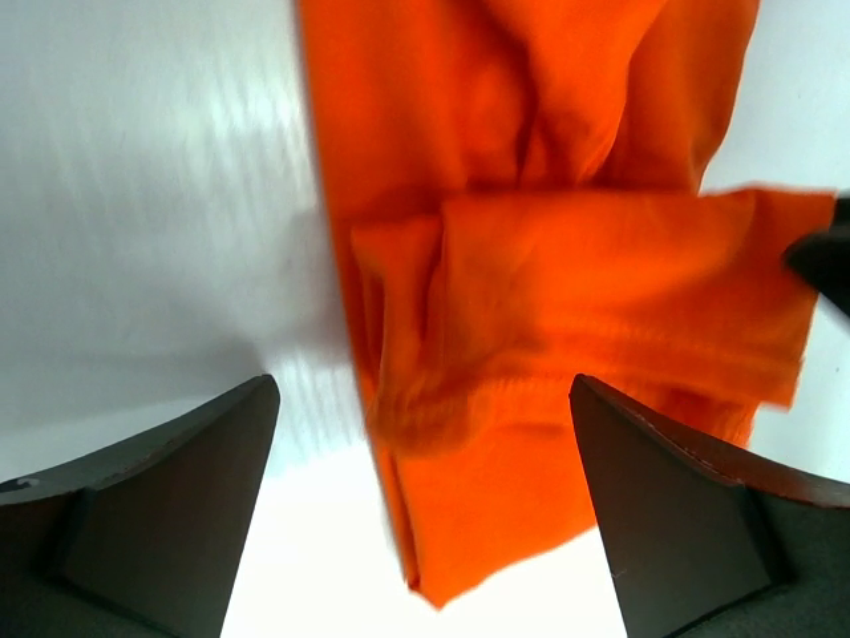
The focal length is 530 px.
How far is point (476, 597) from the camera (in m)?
0.251
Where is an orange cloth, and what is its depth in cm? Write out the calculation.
Pixel: (518, 149)
Edge pixels: (347, 307), (829, 222)
Span in pixels = sqrt((829 - 347)^2 + (307 - 222)^2) = 489 px
Real span ≈ 16.1 cm
Distance from the camera = focal length * real span / span in pixels = 530 * 16.1 / 489 = 17.4 cm
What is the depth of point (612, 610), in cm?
32.9
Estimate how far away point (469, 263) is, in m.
0.138
